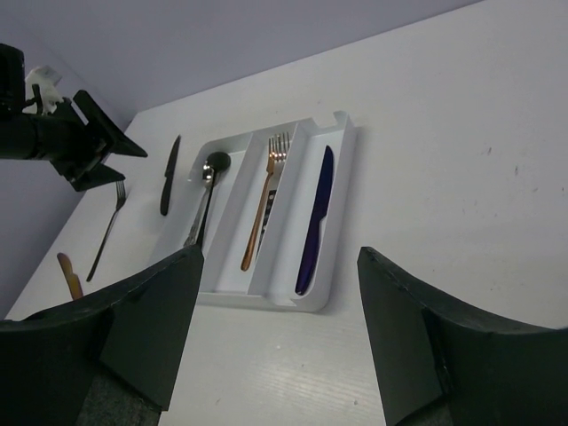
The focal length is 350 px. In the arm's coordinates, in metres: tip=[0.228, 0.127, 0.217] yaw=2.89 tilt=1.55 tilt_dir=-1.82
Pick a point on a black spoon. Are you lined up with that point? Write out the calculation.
Black spoon: at (217, 161)
Spot straight below the gripper: (405, 369)
Error right in the picture ≈ -0.228 m
Error up in the picture ≈ 0.337 m
Picture right, in the arm's axes = (cos(yaw), sin(yaw)) = (cos(2.89), sin(2.89)) = (-0.969, 0.249)
Picture up, in the arm's axes = (-sin(yaw), cos(yaw)) = (-0.249, -0.969)
Move = error right × picture right + error up × picture up = -0.228 × (-0.969, 0.249) + 0.337 × (-0.249, -0.969) = (0.137, -0.383) m
Goal = tip + move = (0.228, 0.127) + (0.137, -0.383) = (0.365, -0.256) m
Distance to move = √(0.137² + (-0.383)²) = 0.407 m
Lined up (within 0.02 m)? 0.407 ≥ 0.02, so no
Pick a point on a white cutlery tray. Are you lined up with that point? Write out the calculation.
White cutlery tray: at (267, 286)
Spot straight below the gripper: (405, 369)
Error right in the picture ≈ -0.133 m
Error up in the picture ≈ 0.103 m
Picture right, in the arm's axes = (cos(yaw), sin(yaw)) = (cos(2.89), sin(2.89)) = (-0.969, 0.249)
Picture up, in the arm's axes = (-sin(yaw), cos(yaw)) = (-0.249, -0.969)
Move = error right × picture right + error up × picture up = -0.133 × (-0.969, 0.249) + 0.103 × (-0.249, -0.969) = (0.103, -0.133) m
Goal = tip + move = (0.228, 0.127) + (0.103, -0.133) = (0.331, -0.006) m
Distance to move = √(0.103² + (-0.133)²) = 0.168 m
Lined up (within 0.02 m)? 0.168 ≥ 0.02, so no
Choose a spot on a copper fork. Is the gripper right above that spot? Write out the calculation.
Copper fork: at (279, 144)
Spot straight below the gripper: (405, 369)
Error right in the picture ≈ -0.118 m
Error up in the picture ≈ 0.328 m
Picture right, in the arm's axes = (cos(yaw), sin(yaw)) = (cos(2.89), sin(2.89)) = (-0.969, 0.249)
Picture up, in the arm's axes = (-sin(yaw), cos(yaw)) = (-0.249, -0.969)
Move = error right × picture right + error up × picture up = -0.118 × (-0.969, 0.249) + 0.328 × (-0.249, -0.969) = (0.033, -0.347) m
Goal = tip + move = (0.228, 0.127) + (0.033, -0.347) = (0.261, -0.220) m
Distance to move = √(0.033² + (-0.347)²) = 0.349 m
Lined up (within 0.02 m)? 0.349 ≥ 0.02, so no
